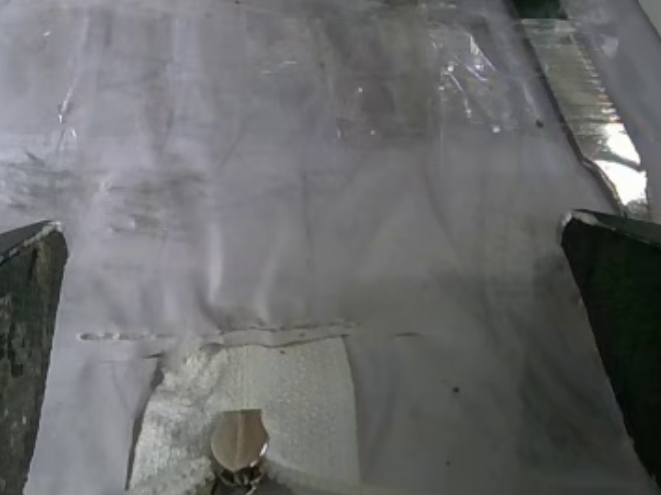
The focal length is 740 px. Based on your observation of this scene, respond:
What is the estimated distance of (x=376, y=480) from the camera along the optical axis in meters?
0.09

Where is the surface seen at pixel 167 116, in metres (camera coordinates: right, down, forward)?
(-0.027, -0.022, 0.118)

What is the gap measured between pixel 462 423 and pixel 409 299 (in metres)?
0.02

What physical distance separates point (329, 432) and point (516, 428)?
0.02m

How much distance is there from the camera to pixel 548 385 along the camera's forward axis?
9.9 cm

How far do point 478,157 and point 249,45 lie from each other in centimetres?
4.6

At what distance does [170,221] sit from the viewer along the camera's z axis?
108 millimetres

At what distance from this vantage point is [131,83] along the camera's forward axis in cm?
12.2

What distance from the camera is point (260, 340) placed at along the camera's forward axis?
0.10 m

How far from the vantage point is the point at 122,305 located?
0.326ft

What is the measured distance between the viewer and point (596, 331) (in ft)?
0.31

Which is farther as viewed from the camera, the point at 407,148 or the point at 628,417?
the point at 407,148

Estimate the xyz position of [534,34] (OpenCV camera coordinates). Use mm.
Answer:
(38, -40, 139)

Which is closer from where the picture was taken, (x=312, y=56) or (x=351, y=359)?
(x=351, y=359)

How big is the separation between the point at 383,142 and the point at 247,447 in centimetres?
5.6

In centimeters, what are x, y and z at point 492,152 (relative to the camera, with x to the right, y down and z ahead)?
(2.6, -1.5, 12.0)

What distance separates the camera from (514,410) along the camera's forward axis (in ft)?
0.32

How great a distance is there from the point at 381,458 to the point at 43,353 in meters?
0.04

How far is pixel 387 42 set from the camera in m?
0.13

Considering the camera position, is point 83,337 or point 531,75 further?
point 531,75

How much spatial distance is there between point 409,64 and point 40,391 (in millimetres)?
83
